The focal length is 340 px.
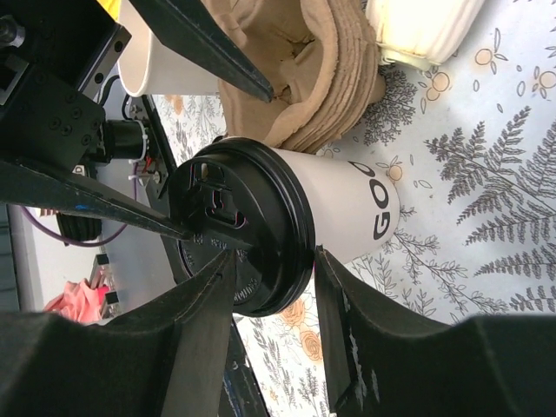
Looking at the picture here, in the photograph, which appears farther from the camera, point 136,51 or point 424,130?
point 136,51

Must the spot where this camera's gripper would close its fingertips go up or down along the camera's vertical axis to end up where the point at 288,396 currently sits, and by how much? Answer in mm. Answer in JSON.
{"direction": "down", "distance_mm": 164}

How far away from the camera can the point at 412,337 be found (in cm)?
4.2

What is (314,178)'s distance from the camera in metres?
0.170

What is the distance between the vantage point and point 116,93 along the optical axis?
2.204 feet

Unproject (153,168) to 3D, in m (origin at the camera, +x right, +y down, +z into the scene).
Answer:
(-0.203, -0.072, 0.554)

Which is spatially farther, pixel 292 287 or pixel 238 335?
pixel 238 335

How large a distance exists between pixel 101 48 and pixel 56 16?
0.084ft

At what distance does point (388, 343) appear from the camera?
5.0cm

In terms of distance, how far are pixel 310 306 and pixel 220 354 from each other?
0.664 ft

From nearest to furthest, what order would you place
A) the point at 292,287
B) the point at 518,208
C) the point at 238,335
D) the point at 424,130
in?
1. the point at 292,287
2. the point at 518,208
3. the point at 424,130
4. the point at 238,335

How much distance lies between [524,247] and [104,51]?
0.782 feet

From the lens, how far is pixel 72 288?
1050 mm

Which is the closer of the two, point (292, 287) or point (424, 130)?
point (292, 287)

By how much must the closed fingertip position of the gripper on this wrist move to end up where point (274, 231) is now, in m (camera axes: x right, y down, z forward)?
(0.000, -0.011, -0.007)

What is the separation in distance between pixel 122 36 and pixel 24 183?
9.7cm

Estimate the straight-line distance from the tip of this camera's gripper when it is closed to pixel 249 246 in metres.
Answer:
0.012

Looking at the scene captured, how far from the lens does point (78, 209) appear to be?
13.9 cm

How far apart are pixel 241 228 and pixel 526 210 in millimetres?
144

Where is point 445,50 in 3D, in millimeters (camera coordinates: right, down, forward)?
(84, -82, 171)

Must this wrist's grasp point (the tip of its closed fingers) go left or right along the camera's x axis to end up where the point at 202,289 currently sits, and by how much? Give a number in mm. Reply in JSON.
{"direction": "left", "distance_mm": 20}

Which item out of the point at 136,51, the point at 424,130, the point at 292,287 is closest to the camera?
the point at 292,287

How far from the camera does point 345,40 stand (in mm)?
166

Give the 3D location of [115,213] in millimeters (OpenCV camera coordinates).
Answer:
(-70, 0, 146)

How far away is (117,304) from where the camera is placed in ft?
2.765

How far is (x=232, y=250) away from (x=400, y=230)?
0.132m

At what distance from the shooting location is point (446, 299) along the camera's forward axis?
20.7 cm
